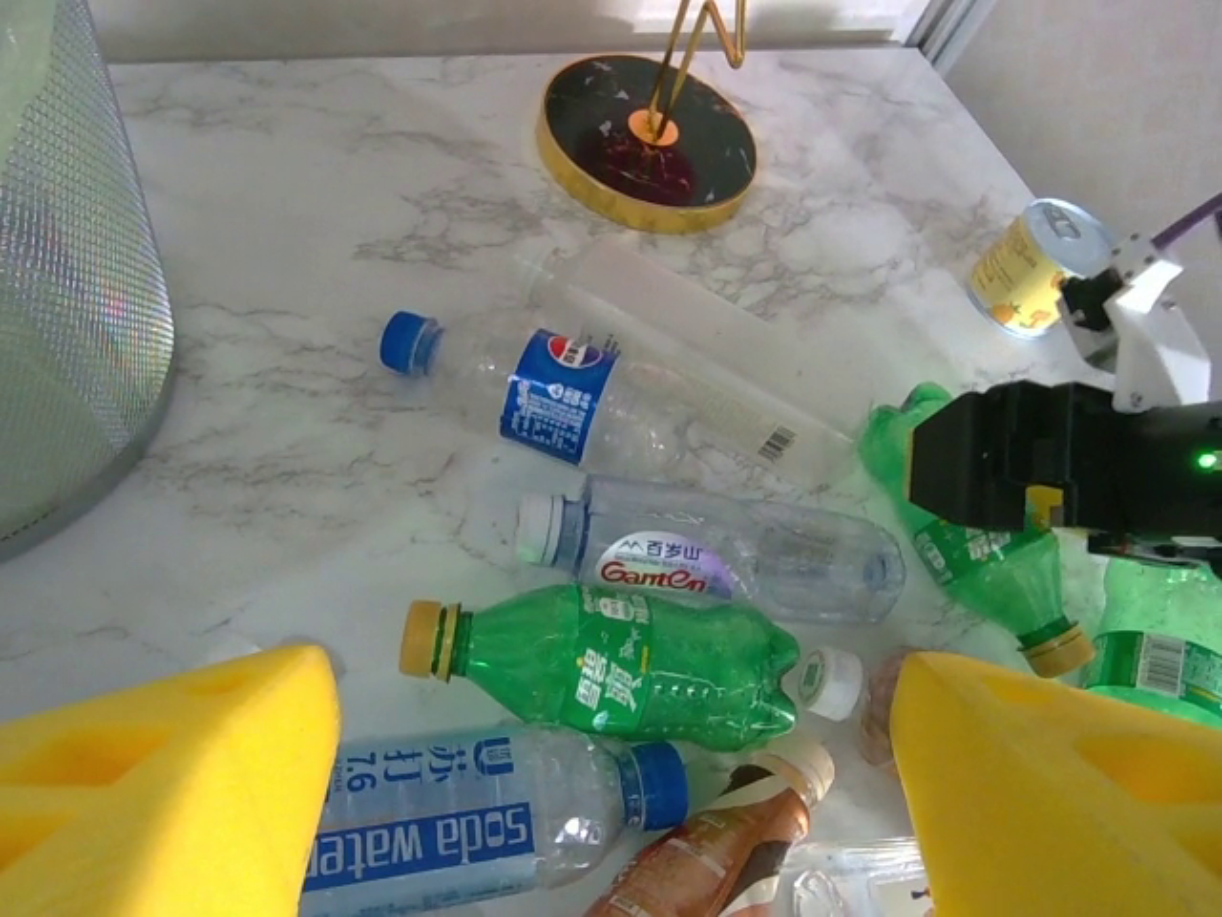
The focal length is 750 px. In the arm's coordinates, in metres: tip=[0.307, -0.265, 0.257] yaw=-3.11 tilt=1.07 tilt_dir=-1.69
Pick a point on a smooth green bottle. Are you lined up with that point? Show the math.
Smooth green bottle: pixel (1159, 631)
Going straight down, the gripper lands at: (467, 811)
Gap right in the picture ≈ 0.336 m
Gap up in the picture ≈ 0.094 m
Picture right, in the arm's axes = (cos(yaw), sin(yaw)) = (cos(-3.11), sin(-3.11)) = (-1.000, -0.032)
Picture up, in the arm's axes = (-sin(yaw), cos(yaw)) = (0.032, -1.000)
Move = gap right * picture right + gap up * picture up = 0.336 * (-1.000, -0.032) + 0.094 * (0.032, -1.000) = (-0.333, -0.105) m
Goal = tip + move = (0.307, -0.265) + (-0.333, -0.105) = (-0.026, -0.370) m
Length of the move = sqrt((-0.333)^2 + (-0.105)^2) = 0.349 m
Lined up (within 0.02 m)? 0.349 >= 0.02, so no
